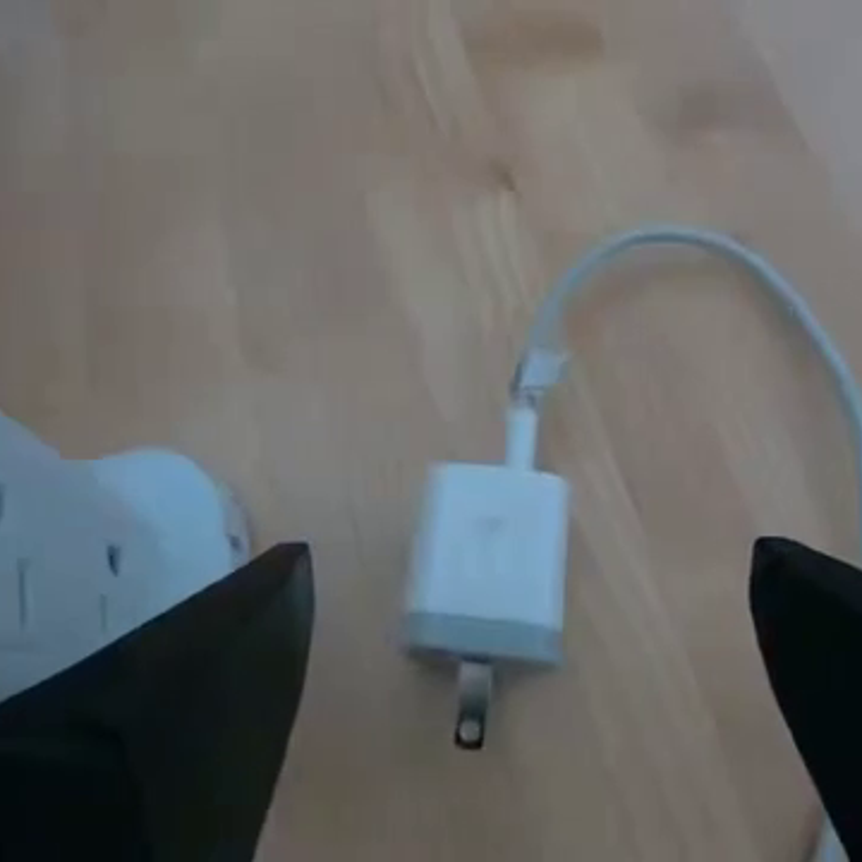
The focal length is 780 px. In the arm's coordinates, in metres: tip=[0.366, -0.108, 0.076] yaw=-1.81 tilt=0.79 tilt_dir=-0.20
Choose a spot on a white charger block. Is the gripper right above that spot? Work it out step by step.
White charger block: at (487, 561)
Where the gripper would land: (516, 628)
Offset right in the picture ≈ -0.006 m
Offset up in the picture ≈ 0.013 m
Picture right, in the arm's axes = (cos(yaw), sin(yaw)) = (cos(-1.81), sin(-1.81)) = (-0.237, -0.972)
Picture up, in the arm's axes = (-sin(yaw), cos(yaw)) = (0.972, -0.237)
Move = offset right × picture right + offset up × picture up = -0.006 × (-0.237, -0.972) + 0.013 × (0.972, -0.237) = (0.014, 0.003) m
Target = tip + move = (0.366, -0.108) + (0.014, 0.003) = (0.380, -0.105) m
Distance to move = √(0.014² + 0.003²) = 0.014 m
Lined up (within 0.02 m)? 0.014 < 0.02, so yes
